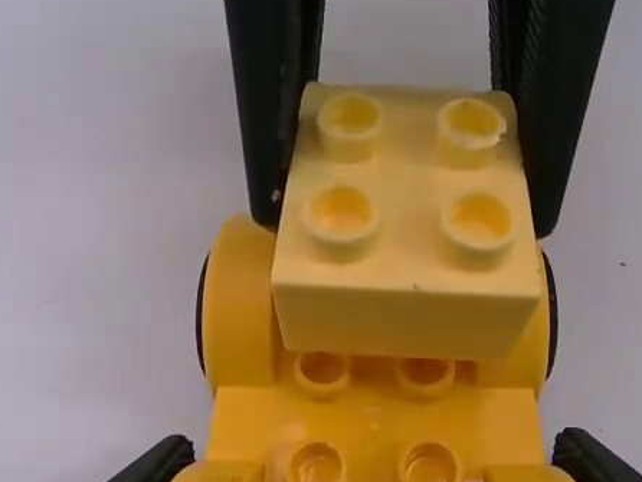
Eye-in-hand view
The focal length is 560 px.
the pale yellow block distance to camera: 7 cm
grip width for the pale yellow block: 3 cm
